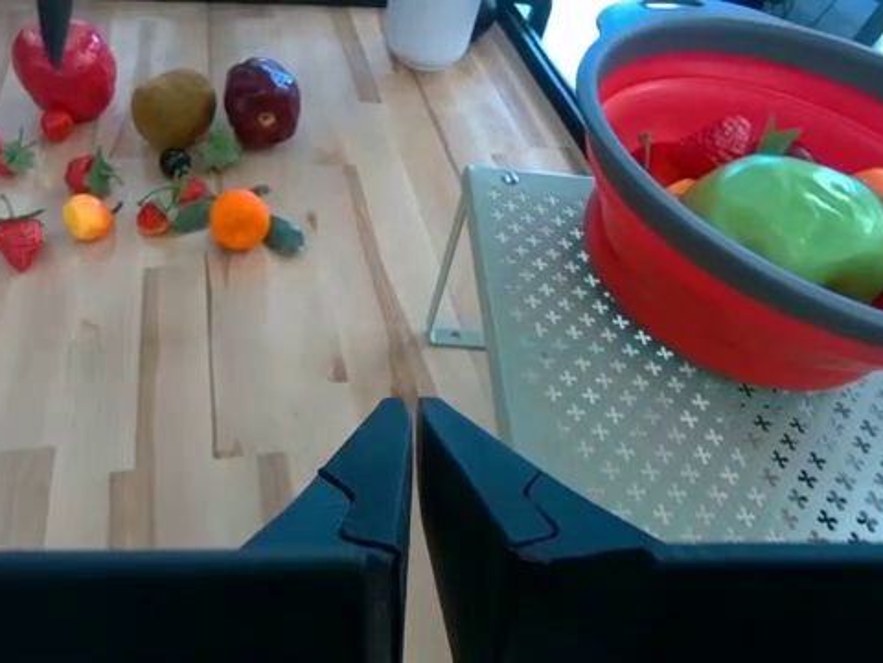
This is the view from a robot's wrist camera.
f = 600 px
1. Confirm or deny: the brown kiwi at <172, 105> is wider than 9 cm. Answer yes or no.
No
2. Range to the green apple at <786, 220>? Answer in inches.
The depth of the green apple at <786, 220> is 8.2 in.
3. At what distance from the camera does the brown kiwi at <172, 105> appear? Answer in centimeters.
Looking through the camera, the brown kiwi at <172, 105> is about 47.4 cm away.
